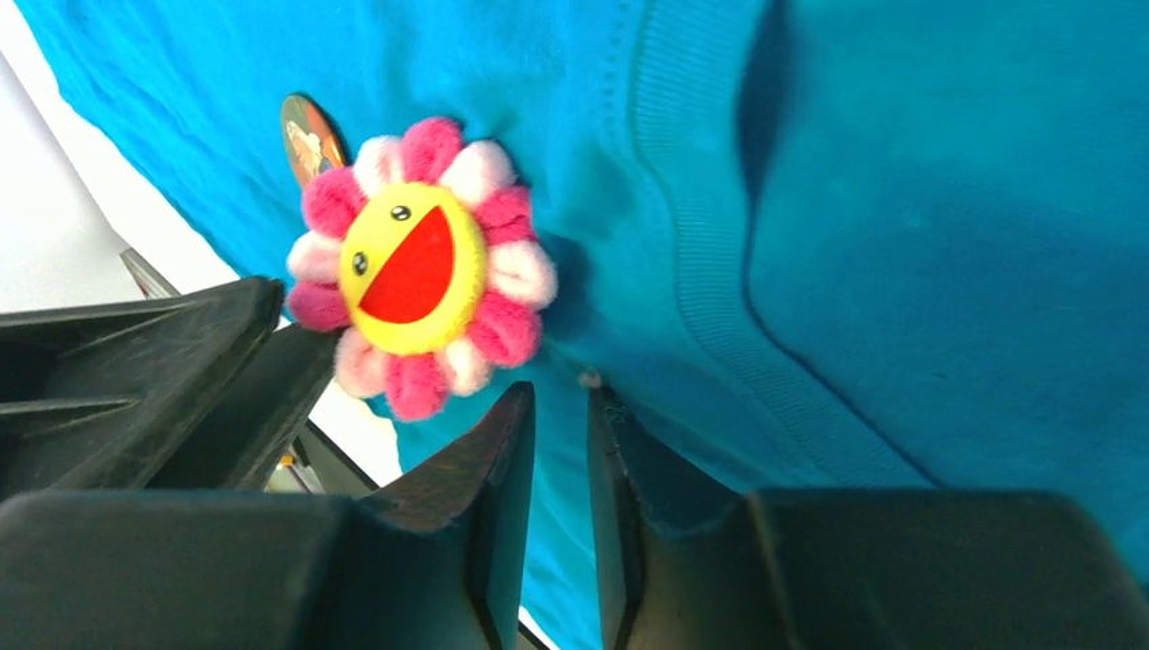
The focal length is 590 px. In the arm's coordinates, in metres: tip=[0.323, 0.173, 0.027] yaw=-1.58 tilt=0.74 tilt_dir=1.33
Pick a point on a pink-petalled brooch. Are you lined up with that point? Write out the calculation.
Pink-petalled brooch: pixel (412, 264)
Spot straight below the gripper: (583, 375)
Offset right in the image: about -0.030 m
Offset up in the image: about 0.034 m
Image right, in the arm's axes = (cos(yaw), sin(yaw)) = (cos(-1.58), sin(-1.58)) = (-0.009, -1.000)
Image up, in the arm's axes = (-sin(yaw), cos(yaw)) = (1.000, -0.009)
Move = offset right * image right + offset up * image up = -0.030 * (-0.009, -1.000) + 0.034 * (1.000, -0.009) = (0.034, 0.030) m
Goal = tip + move = (0.323, 0.173) + (0.034, 0.030) = (0.357, 0.203) m
Length of the move = sqrt(0.034^2 + 0.030^2) = 0.045 m
Lined up (within 0.02 m)? 0.045 >= 0.02, so no
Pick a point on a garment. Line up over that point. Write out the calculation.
Garment: pixel (882, 203)
Spot straight below the gripper: (583, 375)
Offset right in the image: about 0.053 m
Offset up in the image: about 0.070 m
Image right, in the arm's axes = (cos(yaw), sin(yaw)) = (cos(-1.58), sin(-1.58)) = (-0.009, -1.000)
Image up, in the arm's axes = (-sin(yaw), cos(yaw)) = (1.000, -0.009)
Move = offset right * image right + offset up * image up = 0.053 * (-0.009, -1.000) + 0.070 * (1.000, -0.009) = (0.070, -0.054) m
Goal = tip + move = (0.323, 0.173) + (0.070, -0.054) = (0.393, 0.119) m
Length of the move = sqrt(0.070^2 + (-0.054)^2) = 0.088 m
Lined up before the move (within 0.02 m)? 0.088 >= 0.02, so no
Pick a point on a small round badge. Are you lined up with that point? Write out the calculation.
Small round badge: pixel (309, 136)
Spot straight below the gripper: (583, 375)
Offset right in the image: about -0.115 m
Offset up in the image: about 0.034 m
Image right, in the arm's axes = (cos(yaw), sin(yaw)) = (cos(-1.58), sin(-1.58)) = (-0.009, -1.000)
Image up, in the arm's axes = (-sin(yaw), cos(yaw)) = (1.000, -0.009)
Move = offset right * image right + offset up * image up = -0.115 * (-0.009, -1.000) + 0.034 * (1.000, -0.009) = (0.035, 0.115) m
Goal = tip + move = (0.323, 0.173) + (0.035, 0.115) = (0.358, 0.288) m
Length of the move = sqrt(0.035^2 + 0.115^2) = 0.120 m
Lined up (within 0.02 m)? 0.120 >= 0.02, so no
